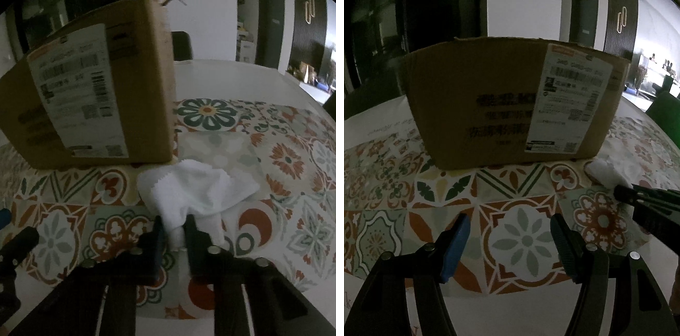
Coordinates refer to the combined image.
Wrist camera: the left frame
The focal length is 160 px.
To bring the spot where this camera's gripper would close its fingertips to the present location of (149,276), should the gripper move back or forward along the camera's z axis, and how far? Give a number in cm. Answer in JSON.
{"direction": "back", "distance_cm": 6.7}

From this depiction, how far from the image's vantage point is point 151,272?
2.43 inches

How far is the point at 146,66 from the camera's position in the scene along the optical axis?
0.086 meters

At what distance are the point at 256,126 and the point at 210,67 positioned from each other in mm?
274

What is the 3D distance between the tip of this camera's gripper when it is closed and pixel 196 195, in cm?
2.8

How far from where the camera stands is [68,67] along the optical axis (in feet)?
0.265

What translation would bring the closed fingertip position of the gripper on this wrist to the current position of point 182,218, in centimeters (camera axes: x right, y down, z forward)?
(0.4, -0.9, -1.8)

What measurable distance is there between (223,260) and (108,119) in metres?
0.128

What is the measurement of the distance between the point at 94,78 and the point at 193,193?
119 millimetres

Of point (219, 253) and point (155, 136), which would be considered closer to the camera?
point (219, 253)

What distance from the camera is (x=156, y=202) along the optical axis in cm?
11.5

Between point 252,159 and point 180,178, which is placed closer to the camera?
point 180,178

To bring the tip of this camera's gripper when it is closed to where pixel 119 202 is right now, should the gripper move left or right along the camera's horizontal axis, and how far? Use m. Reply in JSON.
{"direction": "left", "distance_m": 0.053}

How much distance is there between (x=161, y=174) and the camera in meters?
0.135

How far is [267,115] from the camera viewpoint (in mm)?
211

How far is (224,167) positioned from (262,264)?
0.113 metres

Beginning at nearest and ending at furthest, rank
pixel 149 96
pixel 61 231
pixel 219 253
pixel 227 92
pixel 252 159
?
pixel 219 253, pixel 149 96, pixel 61 231, pixel 252 159, pixel 227 92

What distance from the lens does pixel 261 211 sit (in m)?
0.124

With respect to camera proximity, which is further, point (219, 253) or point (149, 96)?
point (149, 96)

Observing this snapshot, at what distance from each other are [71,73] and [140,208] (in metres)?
0.128

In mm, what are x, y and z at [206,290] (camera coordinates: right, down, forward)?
(28, 90, 91)

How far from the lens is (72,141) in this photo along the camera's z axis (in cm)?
14.2

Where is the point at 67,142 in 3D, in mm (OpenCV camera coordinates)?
(-106, -28, 142)

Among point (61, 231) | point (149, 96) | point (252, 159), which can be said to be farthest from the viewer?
point (252, 159)

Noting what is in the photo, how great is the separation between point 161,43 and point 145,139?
0.083 m

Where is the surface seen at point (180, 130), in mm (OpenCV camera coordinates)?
(16, -48, 200)

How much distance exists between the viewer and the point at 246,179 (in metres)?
0.144
